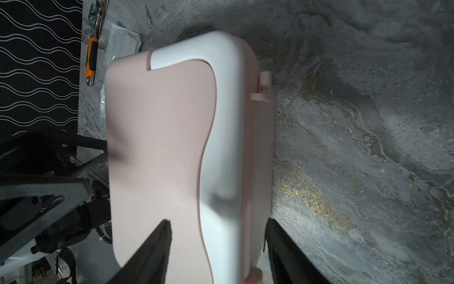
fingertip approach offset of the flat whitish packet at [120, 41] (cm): 36.0
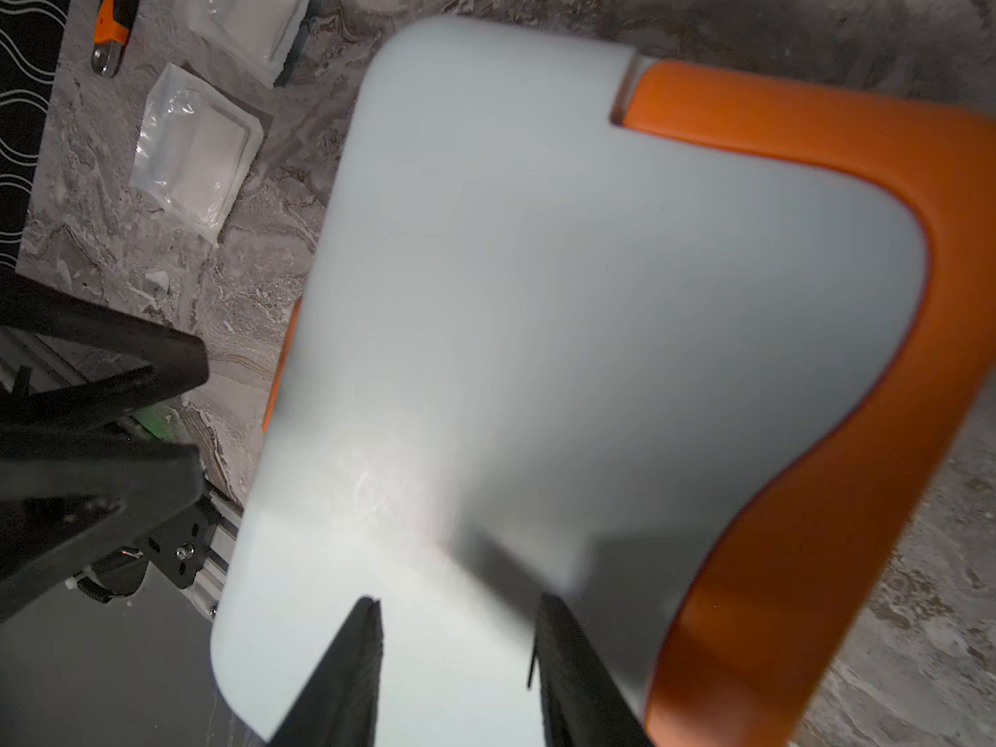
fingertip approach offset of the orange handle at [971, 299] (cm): 1.3
